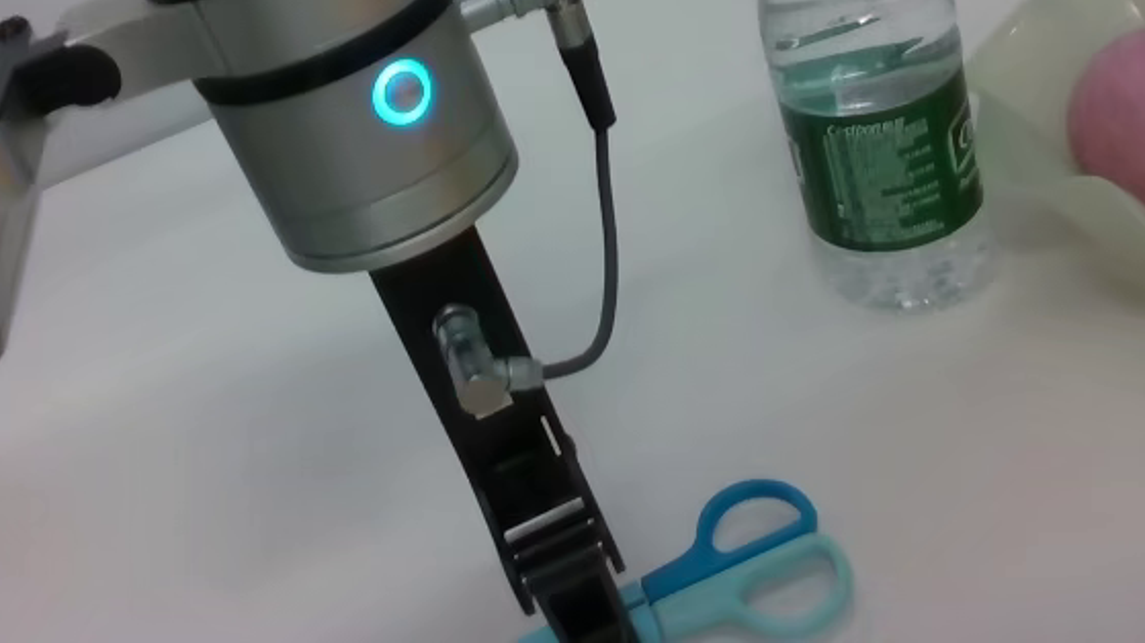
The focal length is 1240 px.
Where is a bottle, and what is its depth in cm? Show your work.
Pixel: (859, 9)
Opposite edges: (767, 58), (957, 27)
Size in pixels = √((957 − 767)² + (58 − 27)²) = 193 px
Actual size ≈ 5.8 cm
Depth = focal length × actual size / size in pixels = 1240 × 5.8 / 193 = 37.3 cm
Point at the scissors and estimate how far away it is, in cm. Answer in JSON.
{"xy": [699, 592], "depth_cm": 34.7}
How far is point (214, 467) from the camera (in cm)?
47.6
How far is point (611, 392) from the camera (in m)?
0.441
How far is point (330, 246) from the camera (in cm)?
26.0
